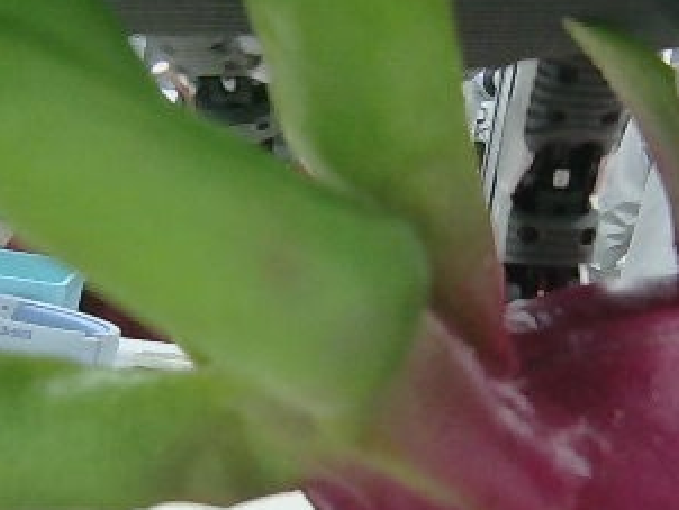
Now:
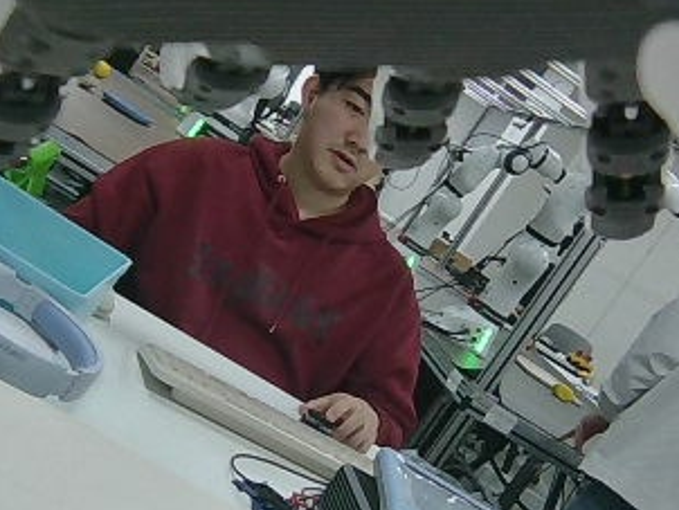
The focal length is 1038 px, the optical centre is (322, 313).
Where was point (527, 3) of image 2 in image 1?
on the gripper
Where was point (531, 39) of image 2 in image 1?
on the gripper
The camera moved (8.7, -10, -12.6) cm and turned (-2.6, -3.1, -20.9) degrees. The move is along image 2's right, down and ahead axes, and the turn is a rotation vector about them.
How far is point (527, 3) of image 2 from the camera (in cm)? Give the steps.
Match in image 1: it moves with the camera, so can't triangulate
Estimated depth: about 10.1 cm
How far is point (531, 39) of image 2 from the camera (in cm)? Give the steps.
Match in image 1: it moves with the camera, so can't triangulate
Estimated depth: about 10.6 cm
